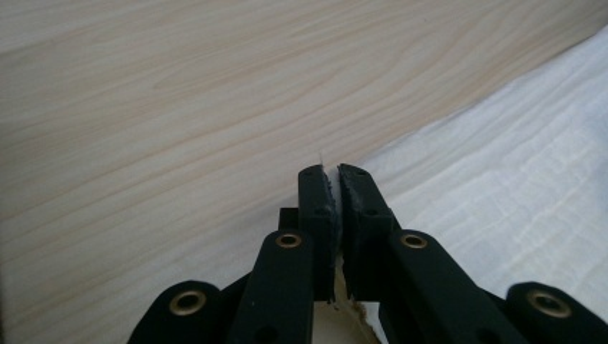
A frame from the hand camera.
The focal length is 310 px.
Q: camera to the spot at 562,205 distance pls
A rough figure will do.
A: Depth: 15 centimeters.
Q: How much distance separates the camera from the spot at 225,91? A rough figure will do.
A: 19 centimeters from the camera.
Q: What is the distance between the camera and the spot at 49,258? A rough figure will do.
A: I'd estimate 13 centimeters.
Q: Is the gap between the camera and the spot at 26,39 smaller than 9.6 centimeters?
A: No.
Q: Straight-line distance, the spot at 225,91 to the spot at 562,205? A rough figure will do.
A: I'd say 19 centimeters.
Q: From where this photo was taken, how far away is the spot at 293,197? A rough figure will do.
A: Close to 15 centimeters.
